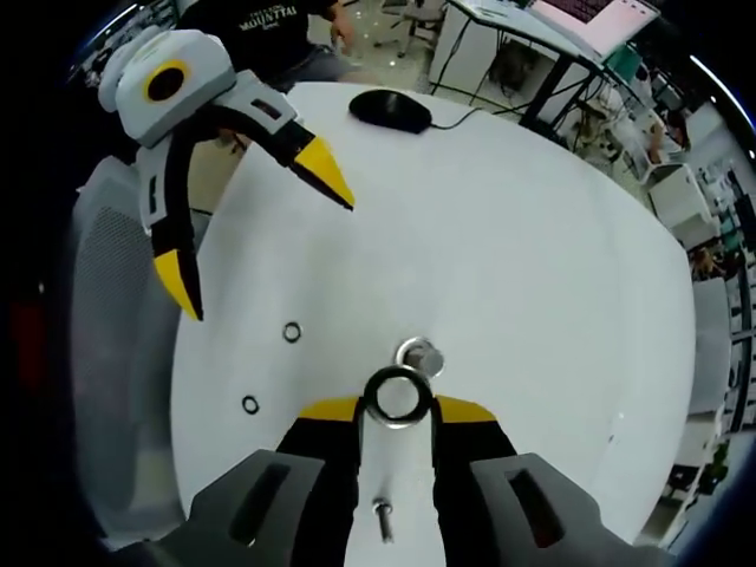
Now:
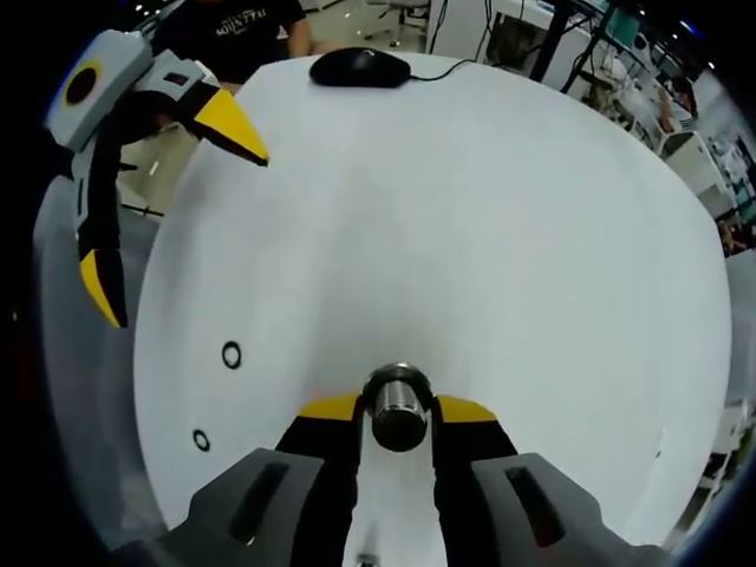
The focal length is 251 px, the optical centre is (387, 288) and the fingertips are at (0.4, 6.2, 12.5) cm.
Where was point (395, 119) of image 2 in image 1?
[418, 165]
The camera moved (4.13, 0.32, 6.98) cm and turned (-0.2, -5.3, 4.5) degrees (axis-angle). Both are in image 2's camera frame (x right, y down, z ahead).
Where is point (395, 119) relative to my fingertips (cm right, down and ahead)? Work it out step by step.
In image 1: (418, 165)
Lens distortion: too large to triangulate
Depth ≈ 18.3 cm
Right of the camera ≈ 0.7 cm
Down from the camera ≈ -14.7 cm
Offset = (right, down, depth) − fingertips = (0.7, -14.7, 18.3) − (0.4, 6.2, 12.5) = (0.3, -20.9, 5.8) cm
Is that point where the fingertips would close? no
